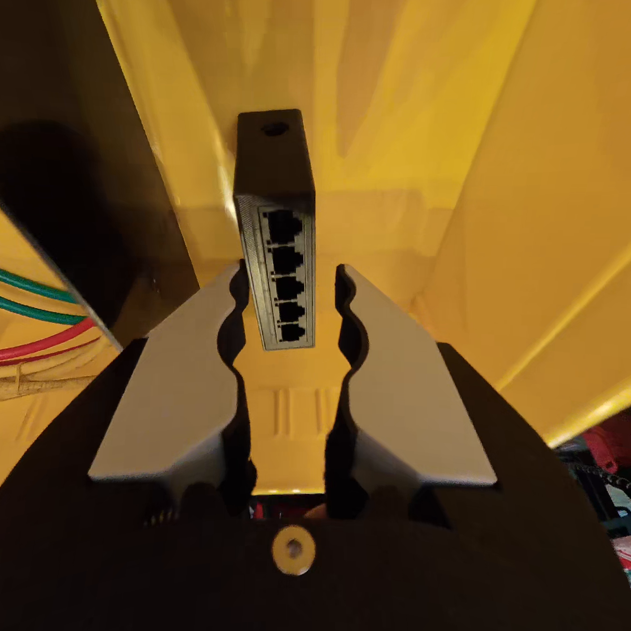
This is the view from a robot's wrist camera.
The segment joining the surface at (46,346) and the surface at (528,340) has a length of 9 in.
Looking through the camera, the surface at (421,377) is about 3 in away.
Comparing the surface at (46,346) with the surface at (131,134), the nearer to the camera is the surface at (131,134).
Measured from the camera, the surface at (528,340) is 5 in away.
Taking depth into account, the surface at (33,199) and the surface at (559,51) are 6 in apart.
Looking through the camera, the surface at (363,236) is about 7 in away.
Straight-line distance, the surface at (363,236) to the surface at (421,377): 5 in.
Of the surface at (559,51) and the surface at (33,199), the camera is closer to the surface at (33,199).
